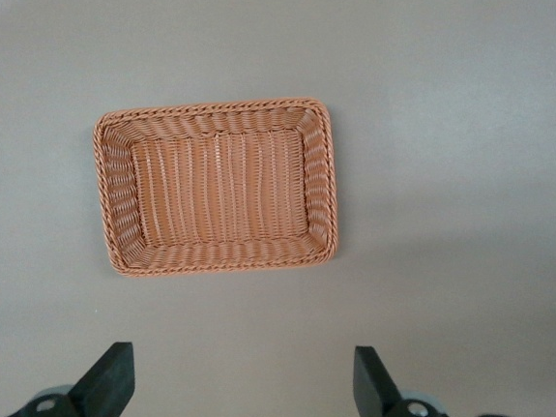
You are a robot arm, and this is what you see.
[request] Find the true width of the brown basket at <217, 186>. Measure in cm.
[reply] 24.3 cm
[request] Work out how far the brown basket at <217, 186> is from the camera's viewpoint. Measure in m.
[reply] 0.605 m
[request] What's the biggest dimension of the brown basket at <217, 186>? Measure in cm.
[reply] 34.3 cm
